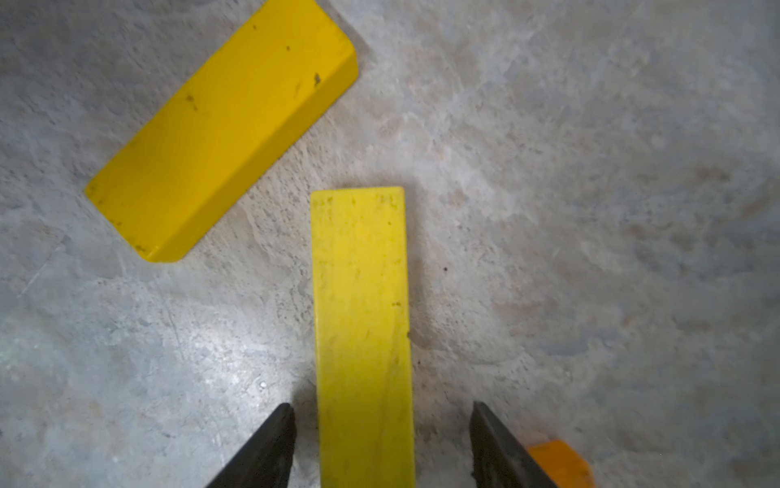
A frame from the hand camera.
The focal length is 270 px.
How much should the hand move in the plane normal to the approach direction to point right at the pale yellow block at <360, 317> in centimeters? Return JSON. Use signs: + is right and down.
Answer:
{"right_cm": -1, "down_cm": -4}
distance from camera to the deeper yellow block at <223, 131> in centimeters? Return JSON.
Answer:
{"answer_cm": 9}
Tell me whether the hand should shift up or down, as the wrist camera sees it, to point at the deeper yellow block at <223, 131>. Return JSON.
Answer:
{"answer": "up"}
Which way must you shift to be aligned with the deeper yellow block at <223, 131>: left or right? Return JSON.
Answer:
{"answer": "left"}
